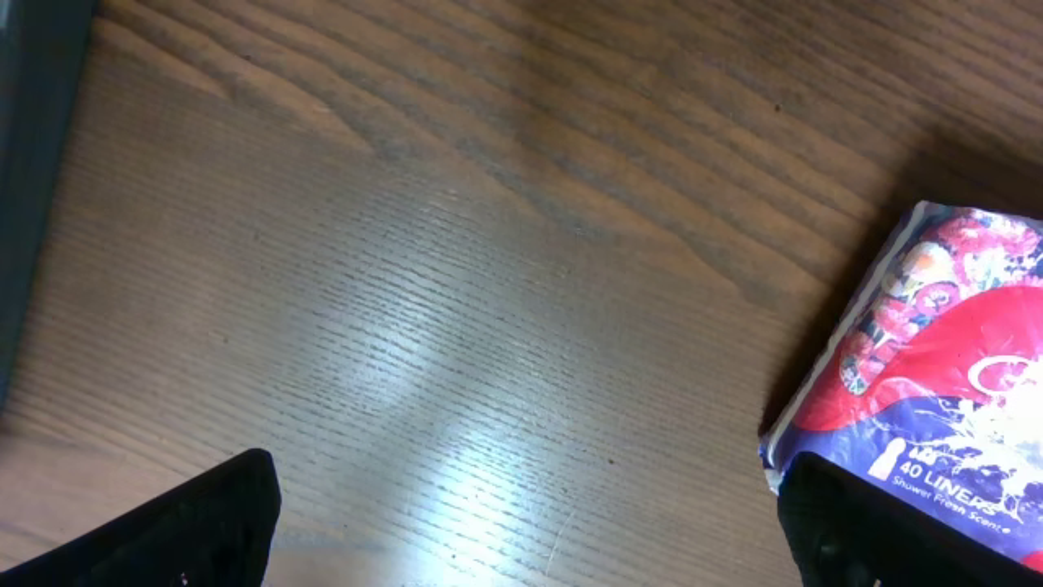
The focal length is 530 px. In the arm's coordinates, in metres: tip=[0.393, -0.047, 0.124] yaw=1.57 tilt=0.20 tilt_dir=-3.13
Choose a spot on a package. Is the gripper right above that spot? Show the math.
Package: at (915, 408)
Where the gripper would land: (522, 296)
Gap right in the picture ~ 0.130 m
Gap up in the picture ~ -0.022 m
Picture right, in the arm's axes = (cos(yaw), sin(yaw)) = (cos(1.57), sin(1.57)) = (0.001, 1.000)
Picture up, in the arm's axes = (-sin(yaw), cos(yaw)) = (-1.000, 0.001)
Move = gap right * picture right + gap up * picture up = 0.130 * (0.001, 1.000) + (-0.022) * (-1.000, 0.001) = (0.022, 0.130) m
New position = tip + move = (0.393, -0.047) + (0.022, 0.130) = (0.415, 0.083) m
Distance to move = sqrt(0.022**2 + 0.130**2) = 0.132 m
Lined up (within 0.02 m)? 0.132 >= 0.02, so no
